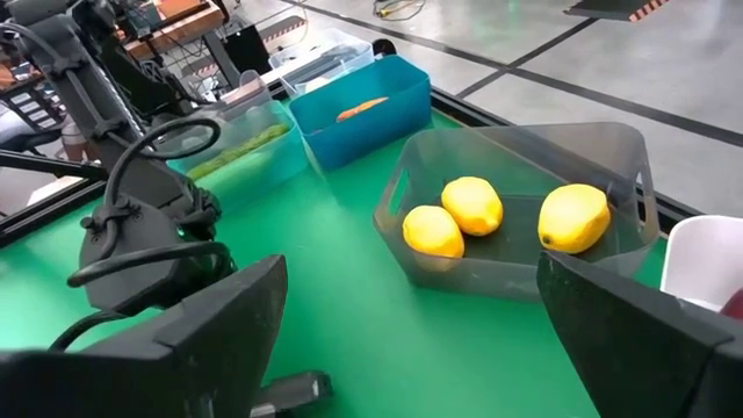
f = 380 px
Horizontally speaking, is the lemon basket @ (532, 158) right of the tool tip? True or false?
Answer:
true
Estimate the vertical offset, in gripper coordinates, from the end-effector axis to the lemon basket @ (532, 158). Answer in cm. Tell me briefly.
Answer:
The gripper should go 2.7 cm down.
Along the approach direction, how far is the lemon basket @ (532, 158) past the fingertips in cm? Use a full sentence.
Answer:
In the gripper's forward direction, the gap from the tips to the lemon basket @ (532, 158) measures 27.4 cm.
